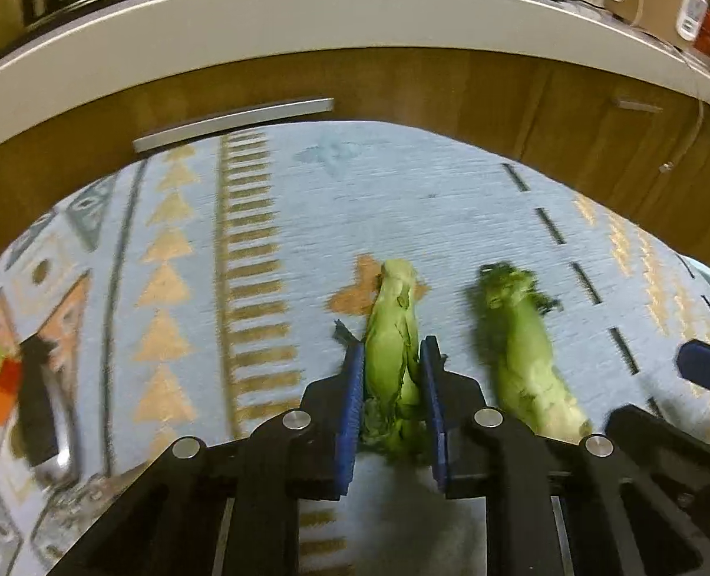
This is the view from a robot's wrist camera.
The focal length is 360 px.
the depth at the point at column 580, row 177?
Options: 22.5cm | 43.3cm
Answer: 43.3cm
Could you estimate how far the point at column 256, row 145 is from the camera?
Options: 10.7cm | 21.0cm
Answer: 21.0cm
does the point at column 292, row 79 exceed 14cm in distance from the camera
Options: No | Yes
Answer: Yes
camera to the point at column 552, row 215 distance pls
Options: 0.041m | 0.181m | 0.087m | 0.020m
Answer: 0.181m
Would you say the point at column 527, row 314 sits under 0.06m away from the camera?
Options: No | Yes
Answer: No
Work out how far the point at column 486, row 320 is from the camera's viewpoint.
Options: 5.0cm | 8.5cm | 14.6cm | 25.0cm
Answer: 14.6cm
